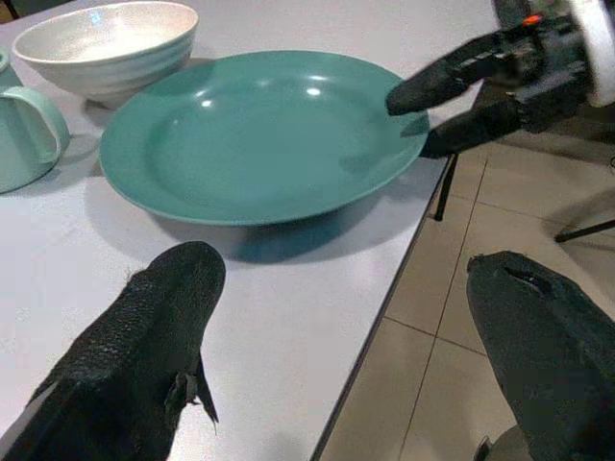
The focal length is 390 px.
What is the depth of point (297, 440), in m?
0.154
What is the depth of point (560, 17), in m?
0.196
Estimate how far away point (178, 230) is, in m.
0.238
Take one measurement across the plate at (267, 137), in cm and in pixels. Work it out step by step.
Real span ~ 20.8 cm
Opposite edges: (100, 158), (427, 117)
Span in pixels = sqrt((427 - 100)**2 + (158 - 117)**2) = 330 px
